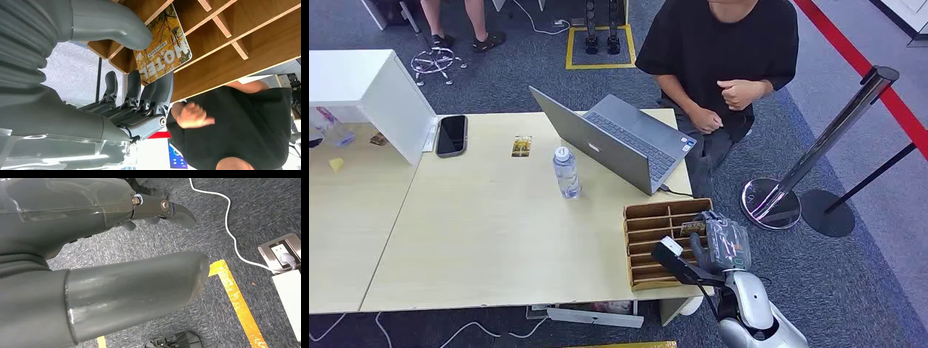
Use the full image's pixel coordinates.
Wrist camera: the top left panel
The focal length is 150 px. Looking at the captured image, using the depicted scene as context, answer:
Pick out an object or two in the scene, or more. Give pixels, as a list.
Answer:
- wooden organizer (248,32)
- yellow card (165,42)

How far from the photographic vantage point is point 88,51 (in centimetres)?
159.7
